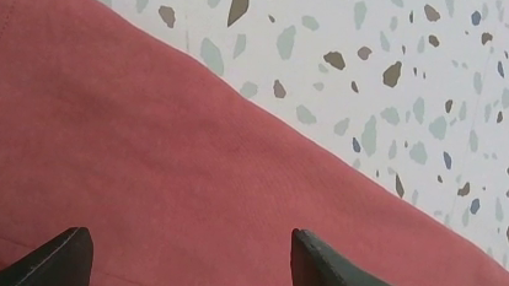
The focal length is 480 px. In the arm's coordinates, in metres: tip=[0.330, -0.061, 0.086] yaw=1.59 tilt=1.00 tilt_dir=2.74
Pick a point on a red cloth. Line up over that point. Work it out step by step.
Red cloth: at (20, 118)
Spot straight below the gripper: (101, 219)
Offset right in the picture ≈ -0.035 m
Offset up in the picture ≈ 0.043 m
Picture right, in the arm's axes = (cos(yaw), sin(yaw)) = (cos(1.59), sin(1.59)) = (-0.019, 1.000)
Picture up, in the arm's axes = (-sin(yaw), cos(yaw)) = (-1.000, -0.019)
Move = offset right * picture right + offset up * picture up = -0.035 * (-0.019, 1.000) + 0.043 * (-1.000, -0.019) = (-0.042, -0.036) m
Goal = tip + move = (0.330, -0.061) + (-0.042, -0.036) = (0.288, -0.097) m
Length of the move = sqrt((-0.042)^2 + (-0.036)^2) = 0.055 m
Lined up before the move (within 0.02 m)? 0.055 >= 0.02, so no
